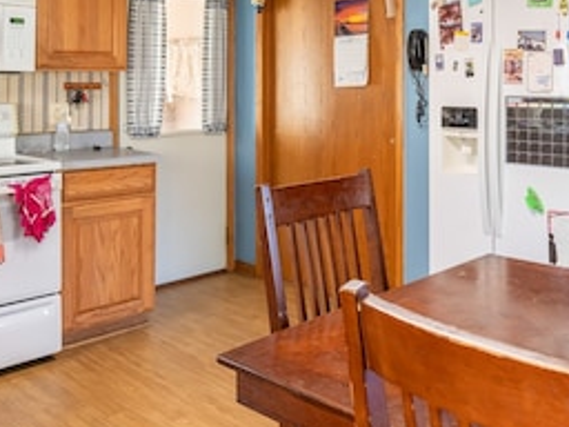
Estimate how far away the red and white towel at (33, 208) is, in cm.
325.6
